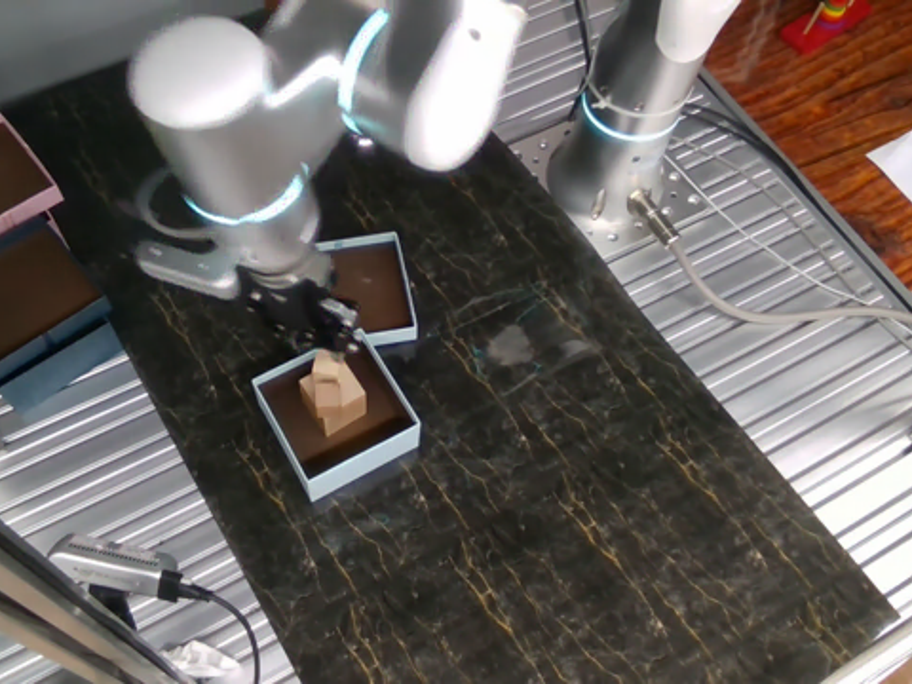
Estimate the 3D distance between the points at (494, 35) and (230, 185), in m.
0.22
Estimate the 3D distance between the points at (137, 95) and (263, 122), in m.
0.09
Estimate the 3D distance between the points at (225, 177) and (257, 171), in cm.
2.4
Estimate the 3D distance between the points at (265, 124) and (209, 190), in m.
0.07
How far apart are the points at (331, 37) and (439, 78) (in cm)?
8.6
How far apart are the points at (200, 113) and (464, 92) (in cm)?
18.1
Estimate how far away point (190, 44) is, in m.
0.57
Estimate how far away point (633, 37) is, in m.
0.96
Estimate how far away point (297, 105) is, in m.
0.63
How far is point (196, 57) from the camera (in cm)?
56.3
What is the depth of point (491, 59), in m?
0.62
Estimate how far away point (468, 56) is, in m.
0.60
